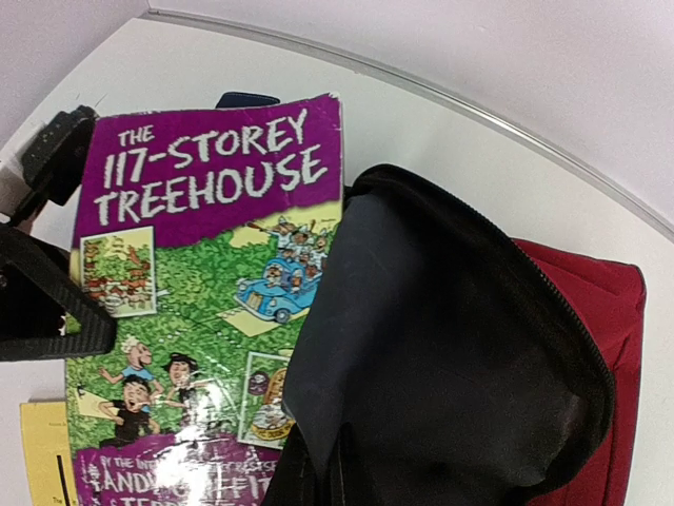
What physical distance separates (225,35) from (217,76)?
10.3 cm

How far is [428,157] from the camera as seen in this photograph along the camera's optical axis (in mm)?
362

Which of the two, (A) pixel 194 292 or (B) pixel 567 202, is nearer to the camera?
(A) pixel 194 292

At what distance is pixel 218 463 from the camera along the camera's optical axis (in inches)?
4.84

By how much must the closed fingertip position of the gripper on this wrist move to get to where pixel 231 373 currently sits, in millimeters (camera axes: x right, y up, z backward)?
(-40, 5, -37)

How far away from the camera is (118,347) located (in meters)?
0.132

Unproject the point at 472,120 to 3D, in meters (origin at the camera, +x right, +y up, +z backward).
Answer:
(0.167, 0.155, -0.383)

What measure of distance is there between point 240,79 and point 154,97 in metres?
0.122

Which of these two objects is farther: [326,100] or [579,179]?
[579,179]

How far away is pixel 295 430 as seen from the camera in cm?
8.3

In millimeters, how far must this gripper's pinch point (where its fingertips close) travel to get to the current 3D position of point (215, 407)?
59

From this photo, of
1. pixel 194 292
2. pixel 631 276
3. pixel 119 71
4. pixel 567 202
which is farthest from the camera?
pixel 119 71

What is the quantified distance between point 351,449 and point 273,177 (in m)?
0.113

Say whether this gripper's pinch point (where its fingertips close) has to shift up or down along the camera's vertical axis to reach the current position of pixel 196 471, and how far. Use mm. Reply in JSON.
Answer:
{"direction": "down", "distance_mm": 36}

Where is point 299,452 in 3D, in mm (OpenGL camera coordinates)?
(-7, -45, -74)

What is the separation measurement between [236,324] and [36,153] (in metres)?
0.142

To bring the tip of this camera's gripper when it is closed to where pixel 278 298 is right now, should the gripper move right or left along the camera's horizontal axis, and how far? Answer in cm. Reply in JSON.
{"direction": "left", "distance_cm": 2.2}

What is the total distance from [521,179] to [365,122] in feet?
0.600

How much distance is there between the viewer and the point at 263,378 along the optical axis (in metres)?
0.131

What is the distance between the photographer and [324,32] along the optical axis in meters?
0.440

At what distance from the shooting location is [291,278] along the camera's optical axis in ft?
0.462

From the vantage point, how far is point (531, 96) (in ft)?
1.164

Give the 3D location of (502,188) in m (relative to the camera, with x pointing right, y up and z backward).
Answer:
(0.182, 0.069, -0.347)

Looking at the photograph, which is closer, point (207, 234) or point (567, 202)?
point (207, 234)

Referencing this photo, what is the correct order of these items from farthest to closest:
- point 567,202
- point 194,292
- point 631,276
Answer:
point 567,202
point 631,276
point 194,292

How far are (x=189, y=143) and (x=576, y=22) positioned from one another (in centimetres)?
36.6

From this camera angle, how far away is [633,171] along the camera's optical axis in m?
0.335
